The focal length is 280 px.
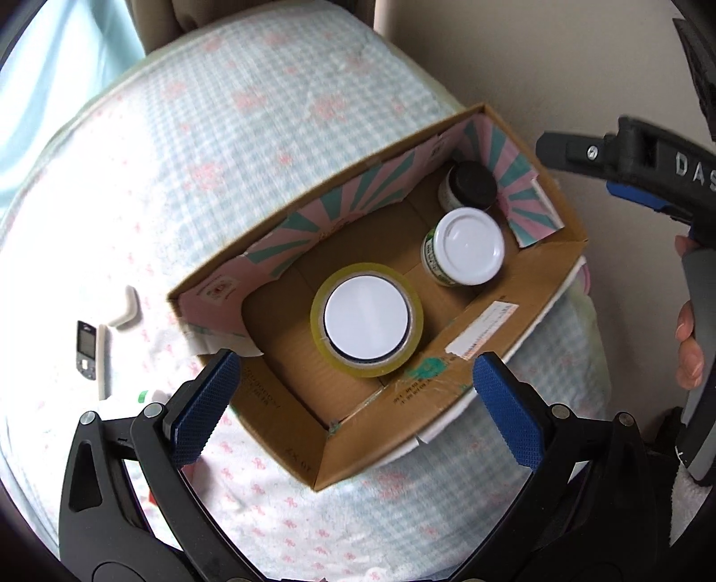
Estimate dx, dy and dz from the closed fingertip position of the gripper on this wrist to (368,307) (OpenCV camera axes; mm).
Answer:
(9, -8, 103)

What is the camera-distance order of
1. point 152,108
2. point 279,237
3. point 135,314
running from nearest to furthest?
point 279,237 → point 135,314 → point 152,108

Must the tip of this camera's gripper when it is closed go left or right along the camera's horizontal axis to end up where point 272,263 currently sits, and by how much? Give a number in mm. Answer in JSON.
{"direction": "left", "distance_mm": 78}

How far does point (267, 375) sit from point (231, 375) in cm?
16.8

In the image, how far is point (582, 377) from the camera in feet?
0.921

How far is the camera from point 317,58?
0.342 m

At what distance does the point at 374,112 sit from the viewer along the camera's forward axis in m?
0.338

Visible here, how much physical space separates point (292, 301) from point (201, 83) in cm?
43.1

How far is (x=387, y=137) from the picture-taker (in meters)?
0.333

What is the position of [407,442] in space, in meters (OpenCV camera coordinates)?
(0.034, 0.115, 0.162)

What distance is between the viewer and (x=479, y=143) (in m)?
0.250

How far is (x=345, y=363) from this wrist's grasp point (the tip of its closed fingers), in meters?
0.112

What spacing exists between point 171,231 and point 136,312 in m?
0.115

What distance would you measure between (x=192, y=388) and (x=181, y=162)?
366 mm

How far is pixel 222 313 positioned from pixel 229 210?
0.140m

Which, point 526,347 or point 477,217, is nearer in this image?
point 477,217

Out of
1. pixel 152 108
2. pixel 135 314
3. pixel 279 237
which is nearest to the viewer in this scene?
pixel 279 237

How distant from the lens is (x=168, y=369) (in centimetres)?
26.1

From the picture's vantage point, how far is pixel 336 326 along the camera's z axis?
23.2cm

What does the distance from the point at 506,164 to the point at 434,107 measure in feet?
0.513

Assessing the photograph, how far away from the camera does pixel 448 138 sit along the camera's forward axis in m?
0.238

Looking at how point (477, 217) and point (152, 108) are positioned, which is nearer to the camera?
point (477, 217)

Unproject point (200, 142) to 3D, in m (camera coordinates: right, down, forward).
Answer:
(-0.231, -0.196, 0.321)

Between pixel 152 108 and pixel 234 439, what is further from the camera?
pixel 152 108

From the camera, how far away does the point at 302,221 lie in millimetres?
214

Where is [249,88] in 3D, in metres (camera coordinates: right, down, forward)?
(-0.178, -0.306, 0.347)

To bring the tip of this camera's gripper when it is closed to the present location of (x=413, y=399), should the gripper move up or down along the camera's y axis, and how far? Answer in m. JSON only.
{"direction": "down", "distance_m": 0.066}
